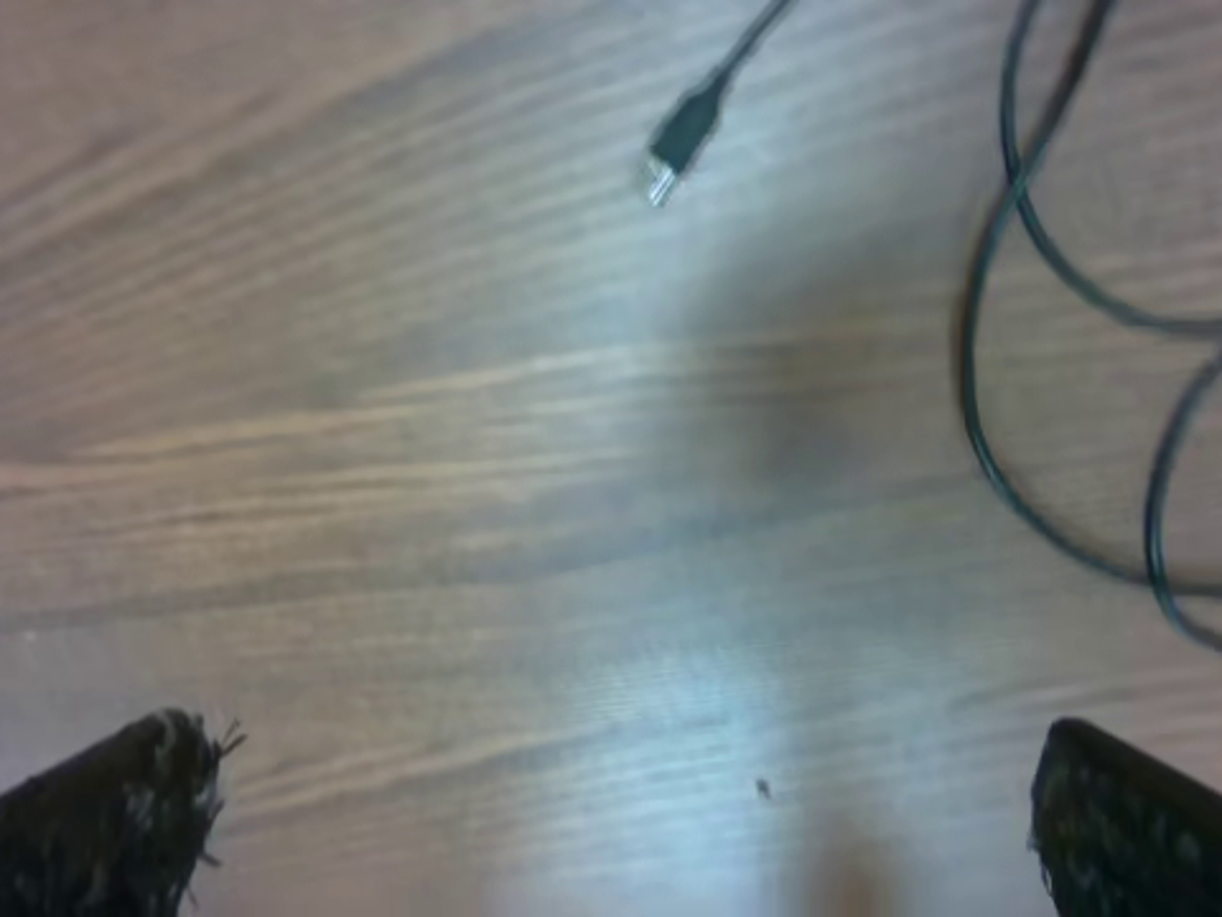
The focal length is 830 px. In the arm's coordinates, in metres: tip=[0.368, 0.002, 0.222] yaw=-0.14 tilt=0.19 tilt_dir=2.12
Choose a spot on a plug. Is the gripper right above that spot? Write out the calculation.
Plug: pixel (683, 133)
Spot straight below the gripper: (713, 379)
Offset right in the picture ~ -0.012 m
Offset up in the picture ~ 0.088 m
Picture right, in the arm's axes = (cos(yaw), sin(yaw)) = (cos(-0.14), sin(-0.14)) = (0.990, -0.140)
Picture up, in the arm's axes = (-sin(yaw), cos(yaw)) = (0.140, 0.990)
Move = offset right * picture right + offset up * picture up = -0.012 * (0.990, -0.140) + 0.088 * (0.140, 0.990) = (0.000, 0.089) m
New position = tip + move = (0.368, 0.002) + (0.000, 0.089) = (0.368, 0.091) m
Distance to move = sqrt(0.000**2 + 0.089**2) = 0.089 m
Lined up (within 0.02 m)? 0.089 >= 0.02, so no
